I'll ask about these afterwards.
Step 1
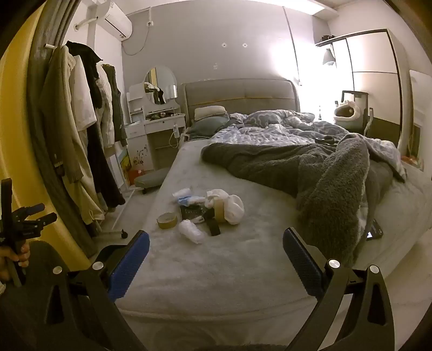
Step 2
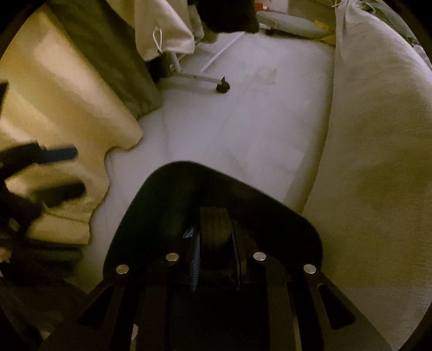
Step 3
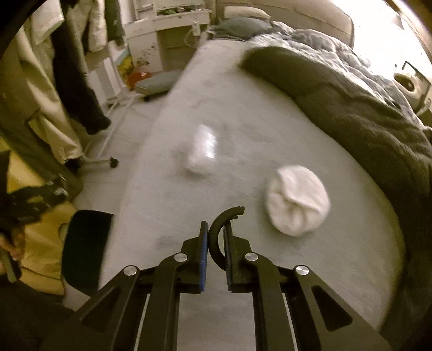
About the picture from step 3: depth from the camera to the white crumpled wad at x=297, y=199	141 mm
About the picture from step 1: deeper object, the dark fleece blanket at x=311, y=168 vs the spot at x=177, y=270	the dark fleece blanket at x=311, y=168
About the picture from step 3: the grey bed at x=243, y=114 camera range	266 mm
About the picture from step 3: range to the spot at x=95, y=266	296 mm
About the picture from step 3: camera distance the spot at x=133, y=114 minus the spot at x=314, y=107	781 mm
